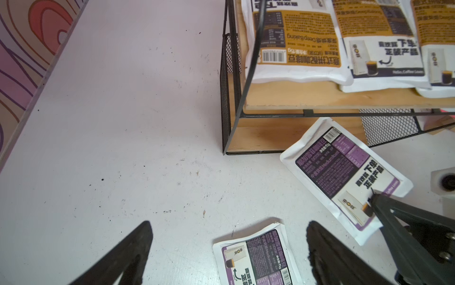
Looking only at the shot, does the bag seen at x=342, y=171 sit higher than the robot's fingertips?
yes
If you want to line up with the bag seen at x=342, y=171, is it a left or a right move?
right
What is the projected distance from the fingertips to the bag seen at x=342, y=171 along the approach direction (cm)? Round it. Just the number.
10
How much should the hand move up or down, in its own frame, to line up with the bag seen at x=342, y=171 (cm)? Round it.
down 4
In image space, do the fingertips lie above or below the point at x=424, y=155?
below
